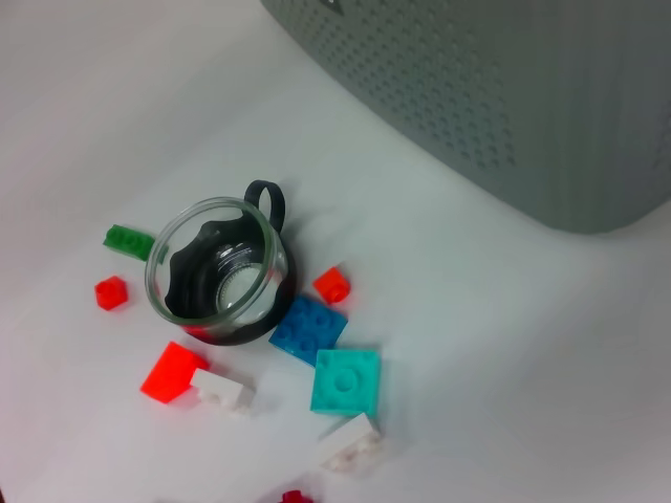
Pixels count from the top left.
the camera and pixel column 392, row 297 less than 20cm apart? no
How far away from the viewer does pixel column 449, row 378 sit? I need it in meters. about 0.313m
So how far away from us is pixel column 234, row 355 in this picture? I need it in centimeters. about 35.8cm
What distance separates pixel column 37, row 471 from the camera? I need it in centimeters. about 36.8cm
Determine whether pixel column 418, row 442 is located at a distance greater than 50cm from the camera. no
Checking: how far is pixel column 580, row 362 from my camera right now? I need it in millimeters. about 296mm
